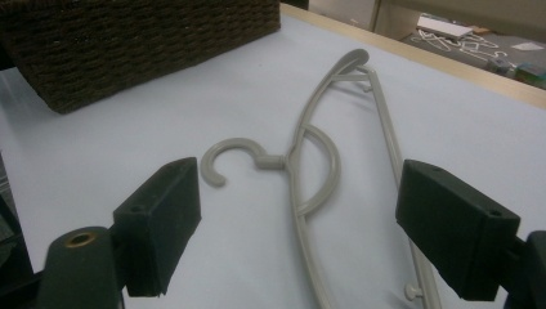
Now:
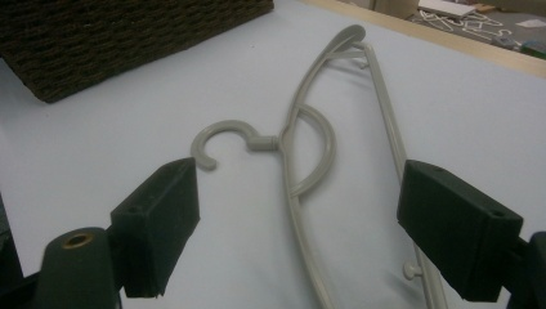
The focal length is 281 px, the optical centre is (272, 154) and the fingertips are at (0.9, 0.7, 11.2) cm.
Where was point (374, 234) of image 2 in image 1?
[376, 255]
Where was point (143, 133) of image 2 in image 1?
[153, 147]
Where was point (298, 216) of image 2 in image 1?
[304, 235]
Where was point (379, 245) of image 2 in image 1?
[381, 265]
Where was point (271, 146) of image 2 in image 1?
[278, 165]
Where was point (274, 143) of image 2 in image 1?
[282, 162]
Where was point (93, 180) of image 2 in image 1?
[102, 191]
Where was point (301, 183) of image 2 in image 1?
[308, 202]
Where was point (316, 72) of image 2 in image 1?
[321, 93]
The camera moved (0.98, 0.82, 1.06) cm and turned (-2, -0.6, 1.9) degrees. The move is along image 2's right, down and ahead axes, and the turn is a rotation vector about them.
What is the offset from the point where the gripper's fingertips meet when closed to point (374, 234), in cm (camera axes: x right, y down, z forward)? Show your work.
Same point in image 1: (376, 255)
Lens distortion: small
Corrected for the turn = (376, 255) rotated by (2, 0.6, -1.9) degrees = (381, 241)
Parallax in x = 381 − 374 = 7 px, too small to triangulate
Depth by eye ≈ 20.4 cm
Right of the camera = (x − centre x) × depth / focal length = (374 − 272) × 20.4 / 281 = 7.4 cm
Down from the camera = (y − centre y) × depth / focal length = (234 − 154) × 20.4 / 281 = 5.8 cm
From the fingertips = (right, down, depth) − fingertips = (7.4, 5.8, 20.4) − (0.9, 0.7, 11.2) = (6.5, 5.1, 9.2) cm
Between the fingers? no
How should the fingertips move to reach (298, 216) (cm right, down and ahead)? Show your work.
Same point in image 1: (304, 235)
Lens distortion: small
Corrected for the turn = (304, 235) rotated by (2, 0.6, -1.9) degrees = (309, 223)
Parallax in x = 309 − 298 = 11 px
Pixels from centre = 309 − 272 = 37 px
Depth = (focal length × move right − pixels from centre × move ahead) / parallax = (281 × 0.98 − 37 × 1.06) / 11 = (275.38 − 39.22) / 11 = 236.16 / 11 = 21.5 cm
Right of the camera = (x − centre x) × depth / focal length = (298 − 272) × 21.5 / 281 = 2.0 cm
Down from the camera = (y − centre y) × depth / focal length = (216 − 154) × 21.5 / 281 = 4.7 cm
From the fingertips = (right, down, depth) − fingertips = (2.0, 4.7, 21.5) − (0.9, 0.7, 11.2) = (1.1, 4.0, 10.3) cm
Between the fingers? no
